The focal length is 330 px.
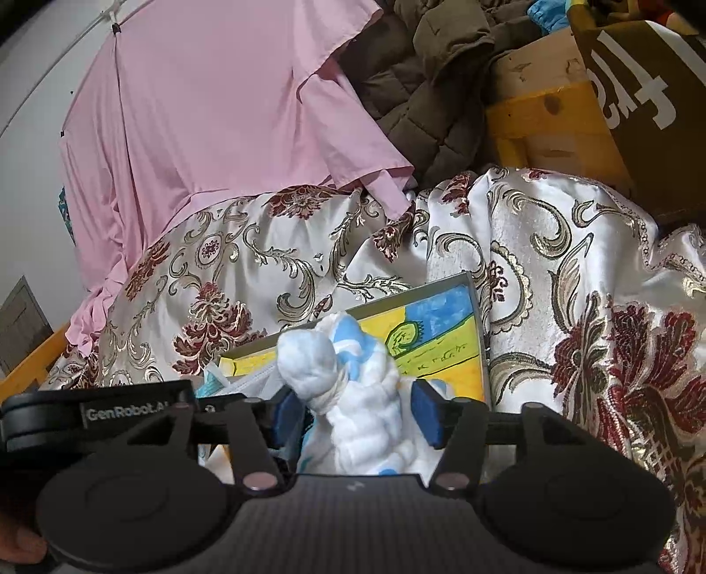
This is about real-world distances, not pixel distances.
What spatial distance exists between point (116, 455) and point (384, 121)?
0.61m

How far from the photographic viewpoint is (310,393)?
0.12 m

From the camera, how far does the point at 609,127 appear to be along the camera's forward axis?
0.598 ft

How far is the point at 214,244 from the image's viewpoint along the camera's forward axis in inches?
20.96

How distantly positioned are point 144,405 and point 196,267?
0.47 metres

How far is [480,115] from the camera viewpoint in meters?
0.43

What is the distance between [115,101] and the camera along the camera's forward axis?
71.7 centimetres

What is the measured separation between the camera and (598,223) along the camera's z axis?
172 millimetres

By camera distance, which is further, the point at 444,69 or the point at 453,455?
the point at 444,69

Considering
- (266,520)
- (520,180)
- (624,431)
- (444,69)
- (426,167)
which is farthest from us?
(426,167)

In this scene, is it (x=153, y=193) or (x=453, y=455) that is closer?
(x=453, y=455)

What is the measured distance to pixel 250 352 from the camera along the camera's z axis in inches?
16.54

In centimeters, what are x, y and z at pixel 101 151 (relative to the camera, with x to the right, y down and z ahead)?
(-88.3, -53.5, 77.2)

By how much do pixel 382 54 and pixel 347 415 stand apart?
614mm

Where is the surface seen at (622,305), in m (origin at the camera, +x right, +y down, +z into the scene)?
(0.138, 0.000, 0.130)

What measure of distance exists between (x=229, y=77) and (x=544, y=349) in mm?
1013

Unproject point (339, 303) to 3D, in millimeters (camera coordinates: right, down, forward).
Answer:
(-21, -3, 396)

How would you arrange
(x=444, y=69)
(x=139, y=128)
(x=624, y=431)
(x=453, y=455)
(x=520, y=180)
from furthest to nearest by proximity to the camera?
(x=139, y=128), (x=444, y=69), (x=520, y=180), (x=624, y=431), (x=453, y=455)

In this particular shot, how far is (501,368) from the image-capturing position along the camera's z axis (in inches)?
7.33

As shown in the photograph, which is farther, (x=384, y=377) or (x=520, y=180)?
(x=520, y=180)

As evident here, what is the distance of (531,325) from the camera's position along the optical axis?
19.3 cm

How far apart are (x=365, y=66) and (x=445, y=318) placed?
1.696 feet

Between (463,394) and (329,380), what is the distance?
12.6 centimetres
